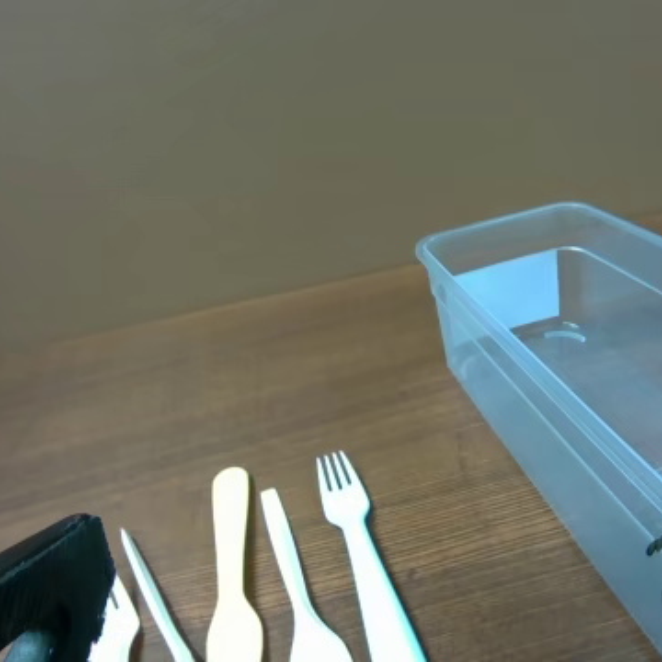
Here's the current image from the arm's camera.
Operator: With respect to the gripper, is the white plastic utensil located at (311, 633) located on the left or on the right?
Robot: left
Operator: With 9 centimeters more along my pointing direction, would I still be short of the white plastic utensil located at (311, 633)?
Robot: yes
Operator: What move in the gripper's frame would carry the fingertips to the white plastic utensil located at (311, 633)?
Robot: left 3.9 centimeters, down 17.7 centimeters and forward 11.7 centimeters
